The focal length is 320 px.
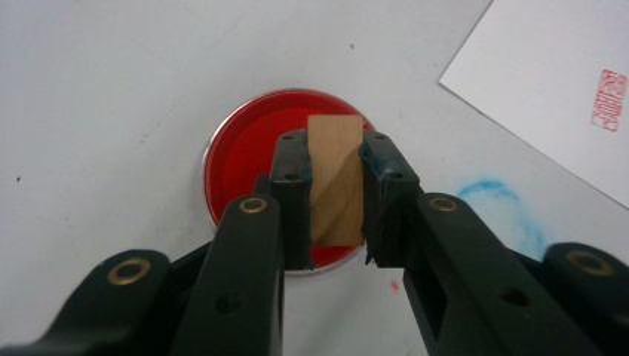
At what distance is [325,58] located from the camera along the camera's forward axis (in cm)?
16.1

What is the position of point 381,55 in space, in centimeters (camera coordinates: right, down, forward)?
(3.4, -6.2, 16.3)

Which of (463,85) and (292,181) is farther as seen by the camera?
(463,85)

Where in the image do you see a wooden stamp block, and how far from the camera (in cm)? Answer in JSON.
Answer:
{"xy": [336, 178], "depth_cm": 9.9}

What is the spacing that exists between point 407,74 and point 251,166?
0.09 m

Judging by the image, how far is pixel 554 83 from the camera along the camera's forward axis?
0.17m

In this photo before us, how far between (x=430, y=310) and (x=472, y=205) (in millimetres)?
95

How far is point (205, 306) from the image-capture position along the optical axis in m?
0.05

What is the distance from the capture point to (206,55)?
0.519 ft

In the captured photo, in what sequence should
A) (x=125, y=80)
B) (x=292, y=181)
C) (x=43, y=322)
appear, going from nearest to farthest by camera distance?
(x=292, y=181) < (x=43, y=322) < (x=125, y=80)

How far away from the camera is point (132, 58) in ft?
0.51

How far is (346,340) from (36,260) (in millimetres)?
136

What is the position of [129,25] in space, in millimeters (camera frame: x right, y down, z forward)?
(-92, -76, 159)

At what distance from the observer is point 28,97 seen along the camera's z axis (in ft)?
0.49

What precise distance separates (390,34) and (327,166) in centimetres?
10.4

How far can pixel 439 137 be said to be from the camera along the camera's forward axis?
156 mm

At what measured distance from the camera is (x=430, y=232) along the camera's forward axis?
6.9 centimetres

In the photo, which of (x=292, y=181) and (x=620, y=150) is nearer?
(x=292, y=181)
